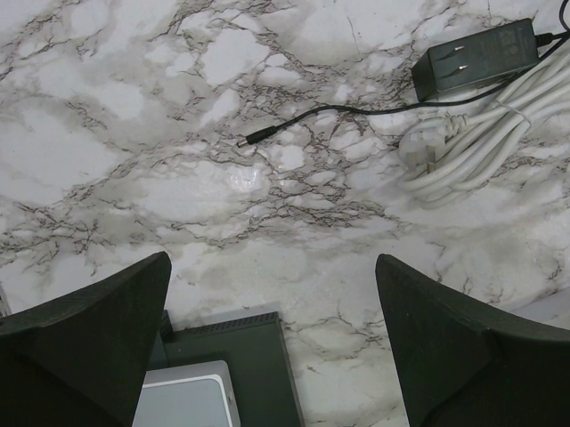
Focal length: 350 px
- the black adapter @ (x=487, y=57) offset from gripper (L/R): 147 mm to the right
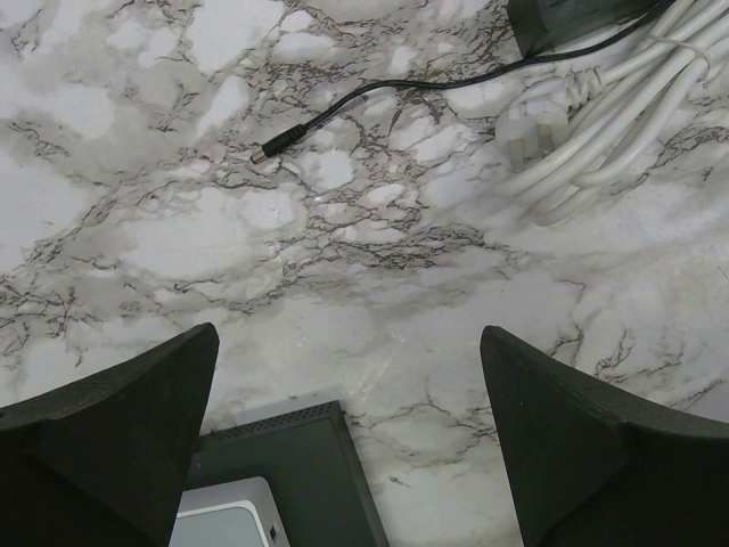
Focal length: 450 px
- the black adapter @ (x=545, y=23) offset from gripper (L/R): 83 mm to the right
